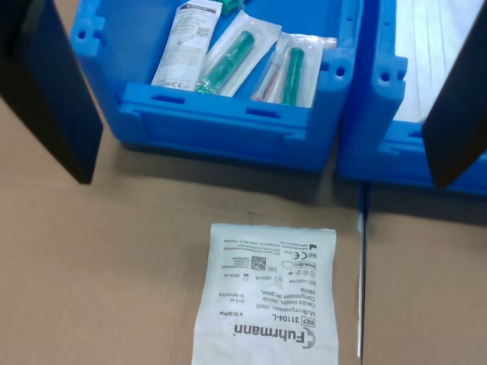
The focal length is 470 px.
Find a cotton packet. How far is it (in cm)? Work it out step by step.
Position in the image: (266, 296)
Edges: (202, 294), (332, 294)
Size in the image = 332 − 202 = 130 px
Real size ≈ 7.0 cm
Depth = focal length × real size ÷ size in the image = 470 × 7.0 ÷ 130 = 25.3 cm
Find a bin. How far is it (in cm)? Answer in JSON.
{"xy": [220, 125], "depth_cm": 28.3}
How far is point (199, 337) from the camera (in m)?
0.237
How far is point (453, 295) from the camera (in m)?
0.280
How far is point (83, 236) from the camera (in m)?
0.296
